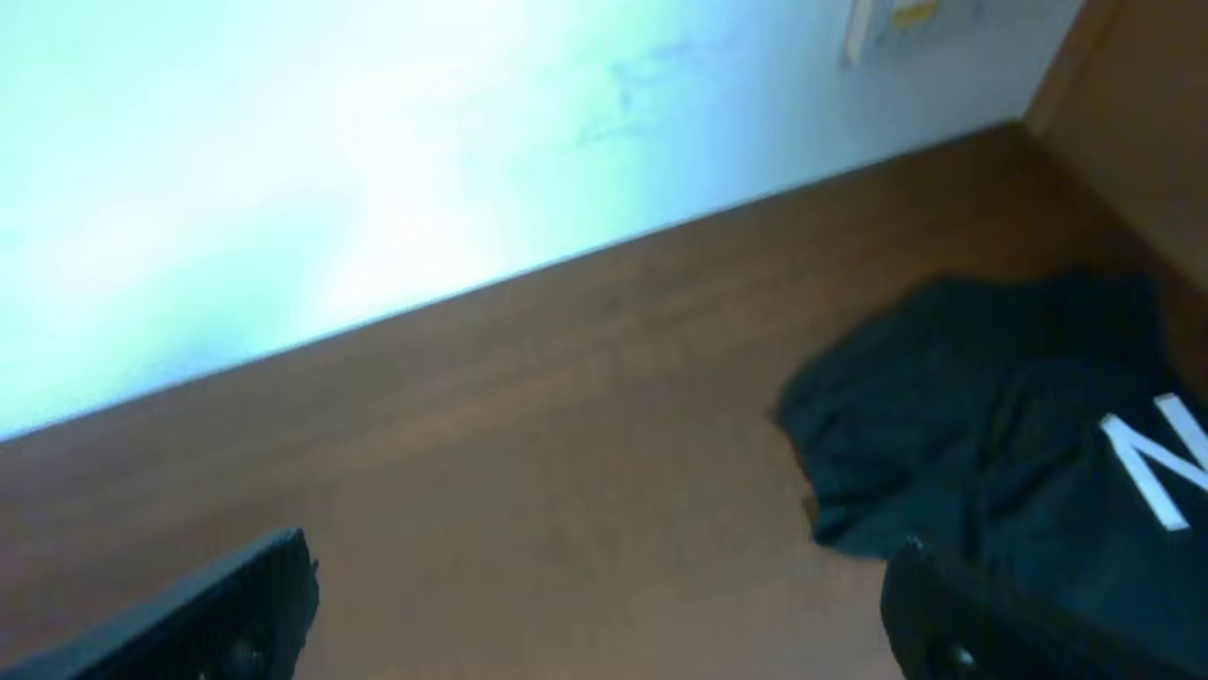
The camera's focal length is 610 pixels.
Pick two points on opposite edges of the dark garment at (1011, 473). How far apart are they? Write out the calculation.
Real size ≈ 25.6 cm
Edges: (806, 473), (1173, 473)
Size in the image = 1173 − 806 = 367 px
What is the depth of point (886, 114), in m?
0.581
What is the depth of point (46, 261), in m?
0.447
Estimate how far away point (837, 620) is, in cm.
41.7
